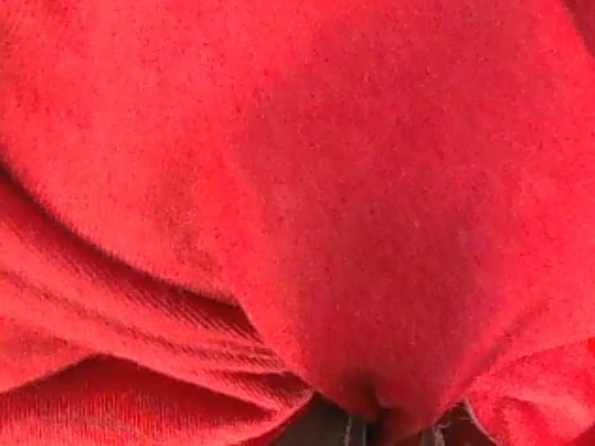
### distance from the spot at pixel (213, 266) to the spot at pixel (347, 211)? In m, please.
0.03 metres

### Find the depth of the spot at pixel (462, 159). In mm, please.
105 millimetres

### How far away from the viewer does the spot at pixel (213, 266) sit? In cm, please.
12 centimetres

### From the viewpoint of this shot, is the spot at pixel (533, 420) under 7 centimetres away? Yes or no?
no

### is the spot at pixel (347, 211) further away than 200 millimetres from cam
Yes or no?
no

